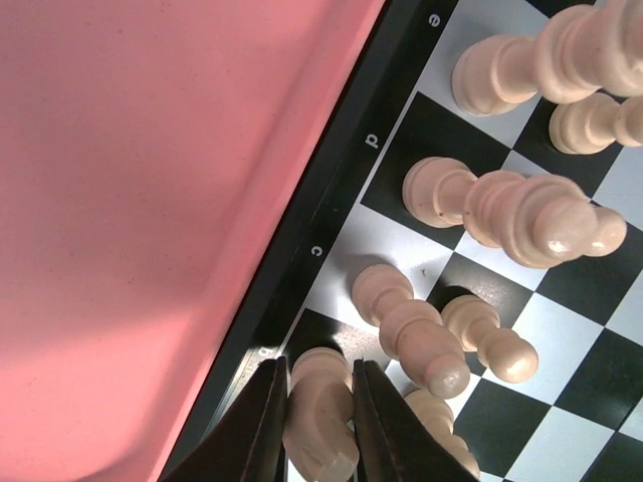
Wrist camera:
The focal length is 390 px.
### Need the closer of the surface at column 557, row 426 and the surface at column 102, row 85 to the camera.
surface at column 102, row 85

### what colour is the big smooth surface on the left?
pink

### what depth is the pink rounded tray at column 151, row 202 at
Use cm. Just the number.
10.5

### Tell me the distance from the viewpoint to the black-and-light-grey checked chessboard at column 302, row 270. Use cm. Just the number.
10.4

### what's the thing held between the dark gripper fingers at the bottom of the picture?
it's a chess piece.

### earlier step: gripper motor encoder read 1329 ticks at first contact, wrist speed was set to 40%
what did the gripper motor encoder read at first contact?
it read 1329 ticks at first contact.

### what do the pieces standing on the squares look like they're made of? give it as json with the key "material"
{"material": "plastic"}

